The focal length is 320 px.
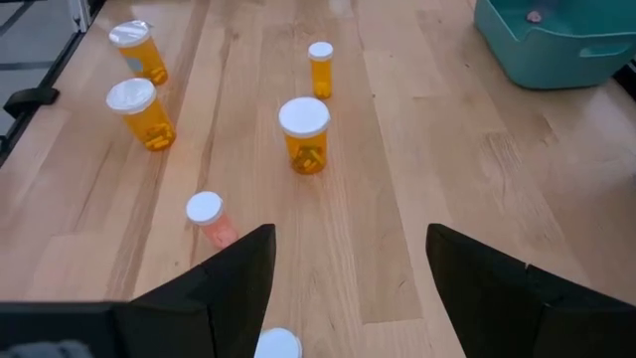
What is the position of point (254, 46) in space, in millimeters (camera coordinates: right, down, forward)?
(-93, -193, 462)

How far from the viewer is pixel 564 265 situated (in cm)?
26.8

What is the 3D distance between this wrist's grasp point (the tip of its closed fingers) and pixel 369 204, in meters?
0.20

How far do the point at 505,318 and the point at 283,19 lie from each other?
523 mm

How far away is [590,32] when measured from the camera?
417 mm

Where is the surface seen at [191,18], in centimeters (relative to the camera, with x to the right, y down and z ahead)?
(-20.7, -26.0, 51.4)

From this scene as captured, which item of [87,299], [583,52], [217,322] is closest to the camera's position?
[217,322]

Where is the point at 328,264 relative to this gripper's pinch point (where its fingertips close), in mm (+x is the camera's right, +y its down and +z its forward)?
(-3, 53, 167)

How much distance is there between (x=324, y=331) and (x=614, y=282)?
0.778ft

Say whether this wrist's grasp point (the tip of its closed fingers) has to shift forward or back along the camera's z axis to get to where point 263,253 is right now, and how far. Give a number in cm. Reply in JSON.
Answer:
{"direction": "back", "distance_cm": 2.1}

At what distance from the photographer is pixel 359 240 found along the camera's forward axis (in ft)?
0.94

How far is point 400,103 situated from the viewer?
38.3 centimetres

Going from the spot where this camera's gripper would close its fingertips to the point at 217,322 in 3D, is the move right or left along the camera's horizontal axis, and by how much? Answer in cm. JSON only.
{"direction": "left", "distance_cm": 3.0}

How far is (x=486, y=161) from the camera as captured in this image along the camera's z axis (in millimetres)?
331

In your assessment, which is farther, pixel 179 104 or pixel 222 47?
pixel 222 47

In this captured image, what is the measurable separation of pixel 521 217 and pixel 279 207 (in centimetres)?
22.4

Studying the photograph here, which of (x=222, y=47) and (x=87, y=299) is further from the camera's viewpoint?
(x=222, y=47)

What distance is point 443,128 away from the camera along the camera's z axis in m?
0.36

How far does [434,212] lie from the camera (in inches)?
11.83

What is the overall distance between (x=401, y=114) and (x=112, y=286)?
1.097 ft

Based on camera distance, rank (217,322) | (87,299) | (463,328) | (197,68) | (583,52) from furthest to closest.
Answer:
(197,68), (583,52), (87,299), (463,328), (217,322)

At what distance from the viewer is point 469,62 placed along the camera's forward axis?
0.42m

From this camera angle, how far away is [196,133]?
36.8 cm

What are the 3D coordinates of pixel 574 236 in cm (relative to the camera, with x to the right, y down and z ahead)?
(22.5, 4.9, 28.1)

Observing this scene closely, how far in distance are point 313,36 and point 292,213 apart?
29.3cm

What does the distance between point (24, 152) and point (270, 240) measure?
41.9 centimetres
